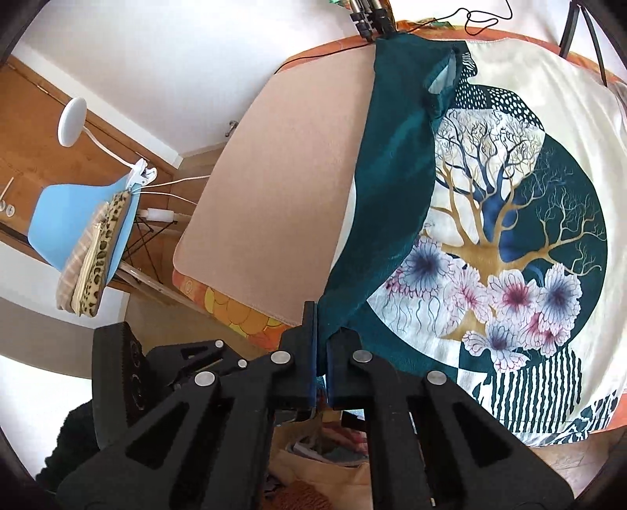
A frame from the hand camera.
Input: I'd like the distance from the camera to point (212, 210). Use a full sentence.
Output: In camera coordinates, point (212, 210) has a depth of 38.6 cm.
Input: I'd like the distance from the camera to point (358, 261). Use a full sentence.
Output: In camera coordinates, point (358, 261) has a depth of 20.7 cm.
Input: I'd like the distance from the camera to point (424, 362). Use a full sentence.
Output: In camera coordinates, point (424, 362) has a depth of 16.1 cm.
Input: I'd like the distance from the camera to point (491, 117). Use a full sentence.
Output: In camera coordinates, point (491, 117) has a depth of 18.8 cm.
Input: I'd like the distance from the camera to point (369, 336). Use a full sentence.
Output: In camera coordinates, point (369, 336) has a depth of 19.0 cm.
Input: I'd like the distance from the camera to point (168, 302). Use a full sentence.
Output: In camera coordinates, point (168, 302) has a depth of 94.6 cm.
